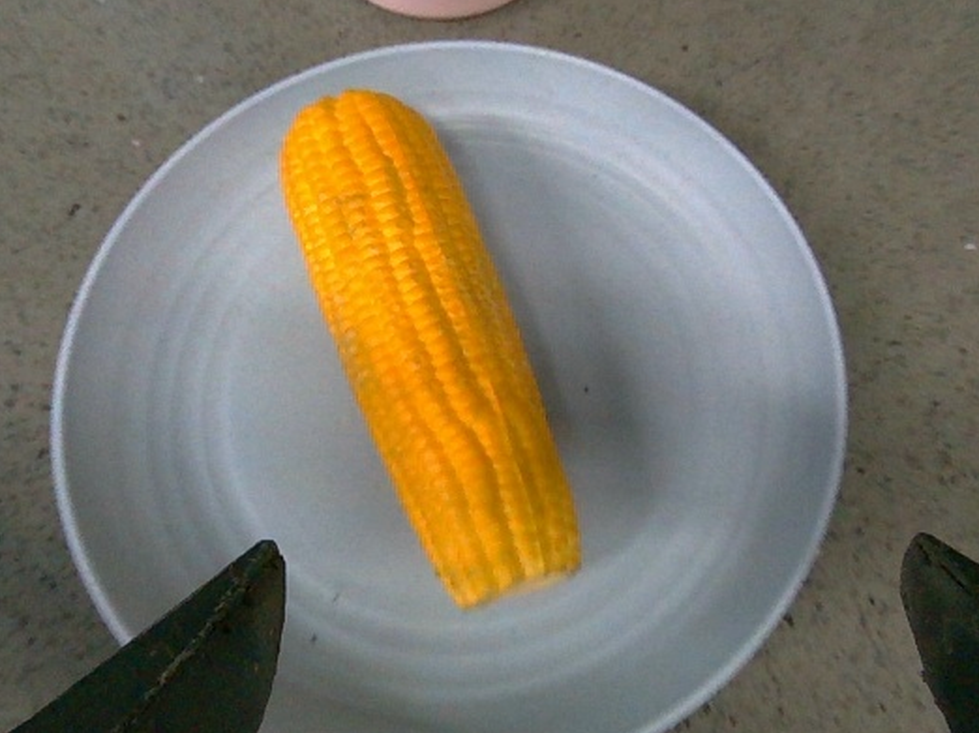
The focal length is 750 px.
Tell me the sideways distance I'd have to cover to line up with the corn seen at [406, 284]. Don't use digits.
Left four centimetres.

If we only count the gripper's forward direction, how far is the corn from the fingertips? Don't use digits.
Eleven centimetres.

Figure out whether the plate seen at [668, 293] lies left or right of the hand.
Right.

Distance of the plate from the lens? Don't use digits.
Twenty-four centimetres.

